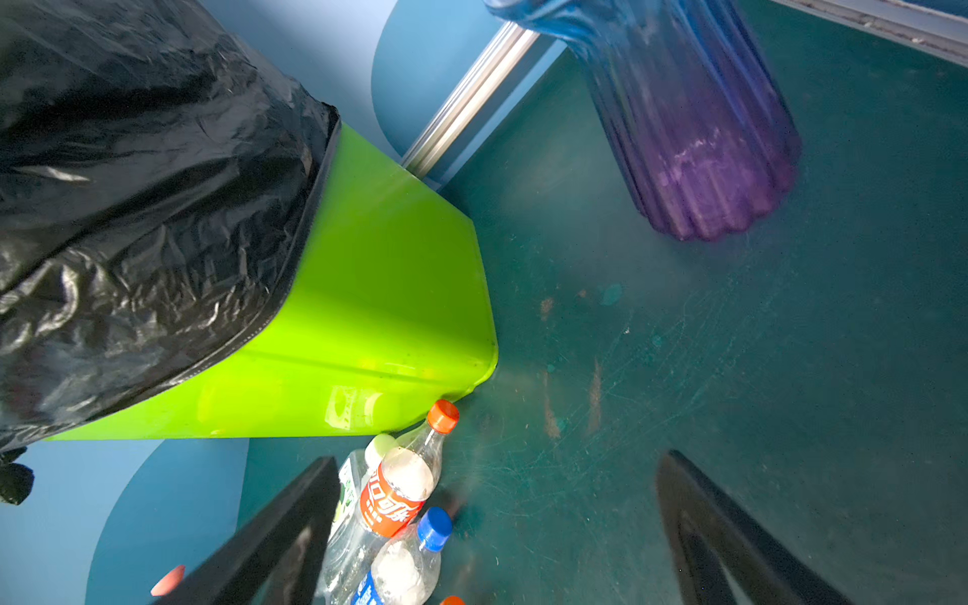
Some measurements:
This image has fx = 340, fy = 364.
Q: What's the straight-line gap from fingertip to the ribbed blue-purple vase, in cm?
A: 18.9 centimetres
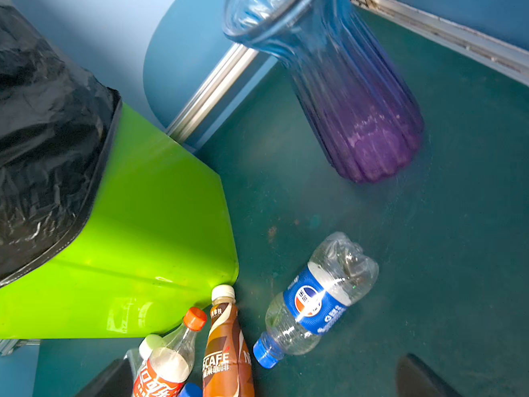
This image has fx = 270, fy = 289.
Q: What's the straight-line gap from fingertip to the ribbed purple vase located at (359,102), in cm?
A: 21.4 centimetres
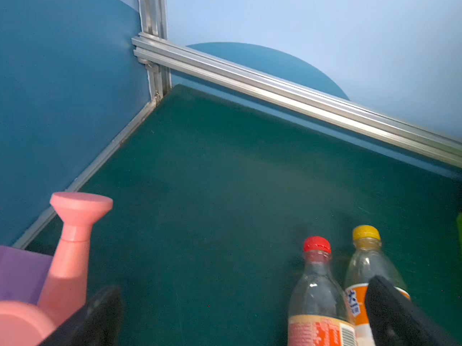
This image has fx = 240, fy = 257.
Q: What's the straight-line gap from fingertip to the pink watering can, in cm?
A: 14.3 centimetres
